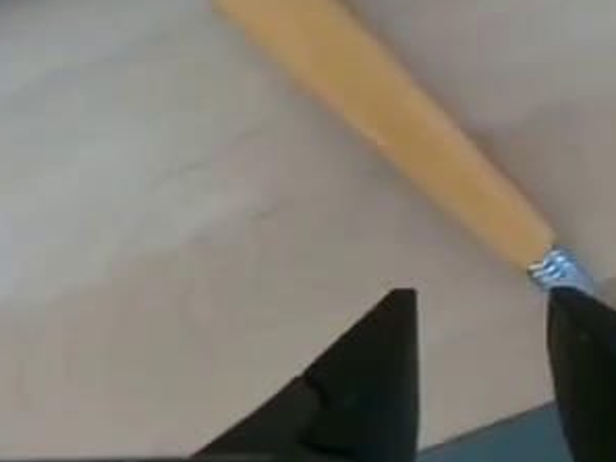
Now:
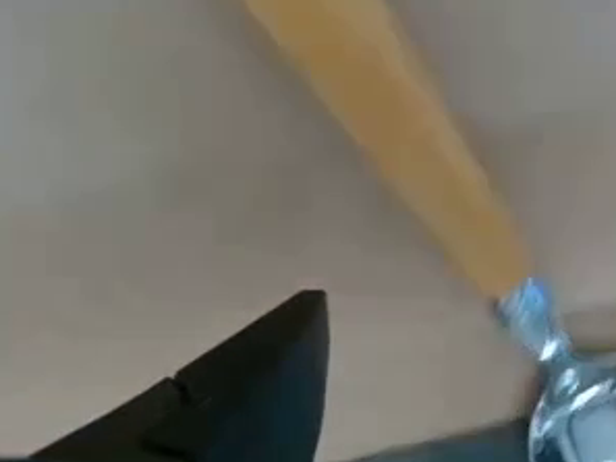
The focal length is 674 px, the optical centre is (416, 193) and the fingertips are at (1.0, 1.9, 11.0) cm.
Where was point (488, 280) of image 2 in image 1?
[522, 258]
